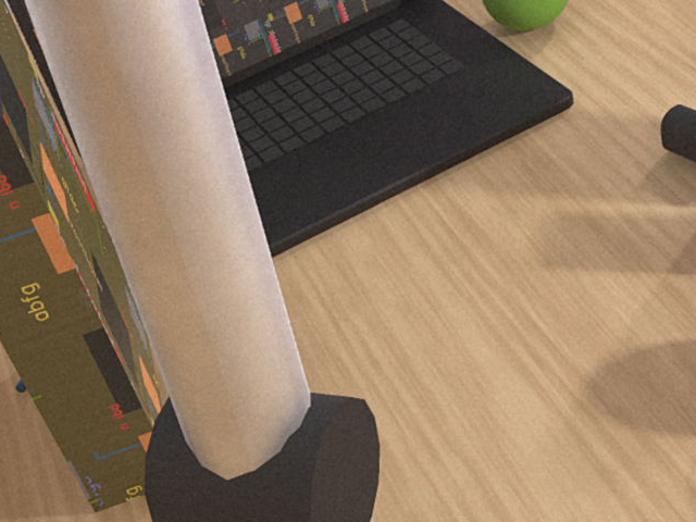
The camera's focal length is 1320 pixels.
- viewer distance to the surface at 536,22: 1.113 m
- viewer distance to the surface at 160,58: 0.456 m
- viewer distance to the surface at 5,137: 0.662 m
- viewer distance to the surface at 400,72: 1.113 m
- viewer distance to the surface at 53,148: 0.799 m
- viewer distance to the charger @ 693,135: 0.929 m
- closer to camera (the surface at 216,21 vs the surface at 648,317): the surface at 648,317
